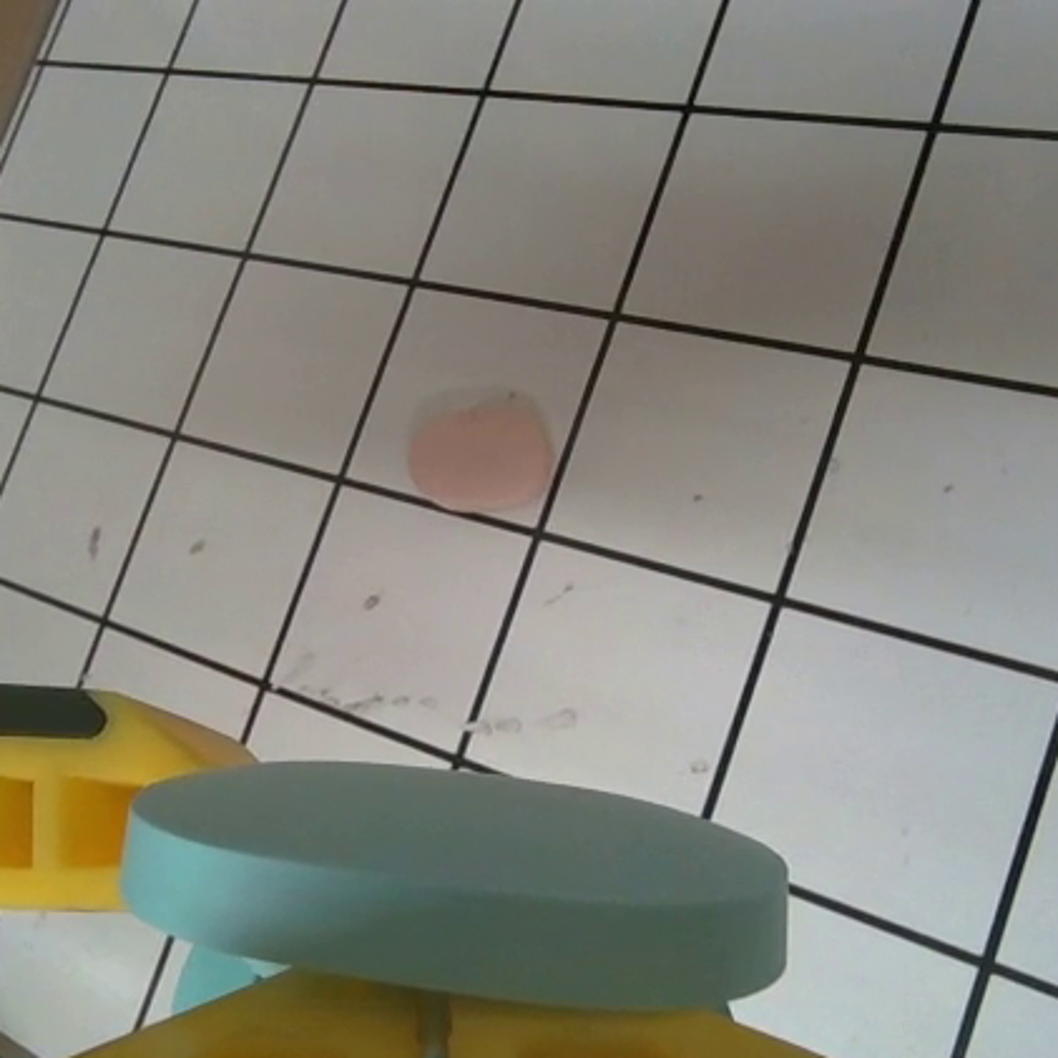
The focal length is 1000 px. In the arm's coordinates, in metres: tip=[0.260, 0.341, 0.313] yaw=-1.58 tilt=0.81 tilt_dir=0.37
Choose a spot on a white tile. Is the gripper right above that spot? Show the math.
White tile: at (777, 214)
Spot straight below the gripper: (734, 910)
Offset right in the image ~ 0.046 m
Offset up in the image ~ 0.274 m
Image right, in the arm's axes = (cos(yaw), sin(yaw)) = (cos(-1.58), sin(-1.58)) = (-0.009, -1.000)
Image up, in the arm's axes = (-sin(yaw), cos(yaw)) = (1.000, -0.009)
Move = offset right * image right + offset up * image up = 0.046 * (-0.009, -1.000) + 0.274 * (1.000, -0.009) = (0.274, -0.048) m
Goal = tip + move = (0.260, 0.341) + (0.274, -0.048) = (0.534, 0.293) m
Distance to move = sqrt(0.274**2 + (-0.048)**2) = 0.278 m
Lined up (within 0.02 m)? 0.278 >= 0.02, so no
